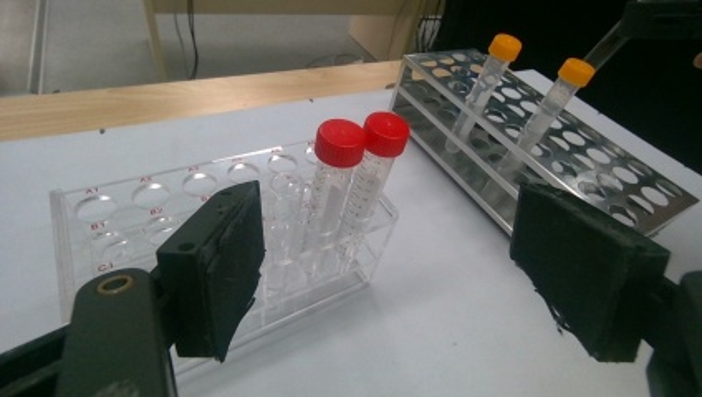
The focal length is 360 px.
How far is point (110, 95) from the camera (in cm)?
37.4
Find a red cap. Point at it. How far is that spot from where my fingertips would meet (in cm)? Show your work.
Where the fingertips would meet: pixel (382, 204), depth ≈ 11.2 cm
Red cap: pixel (340, 144), depth ≈ 14.3 cm
Forward = object depth − fingertip depth = 14.3 − 11.2 = 3.1 cm
Right of the fingertips ≈ -1.4 cm
Down from the fingertips ≈ -2.3 cm
Distance = √(forward² + right² + down²) = √(3.1² + (-1.4)² + (-2.3)²) = 4.1 cm
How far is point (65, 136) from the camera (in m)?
0.293
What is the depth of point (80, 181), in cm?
26.6
